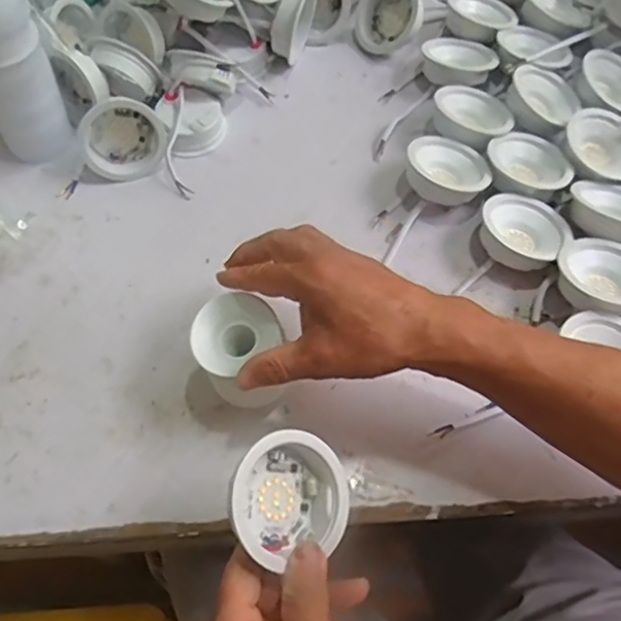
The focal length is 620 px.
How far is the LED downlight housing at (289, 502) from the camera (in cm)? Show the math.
Endpoints: (281, 429), (281, 575)
True size ≈ 8.2 cm
Apparent size = 575 − 429 = 146 px
Depth = focal length × true size / apparent size = 620 × 8.2 / 146 = 34.8 cm
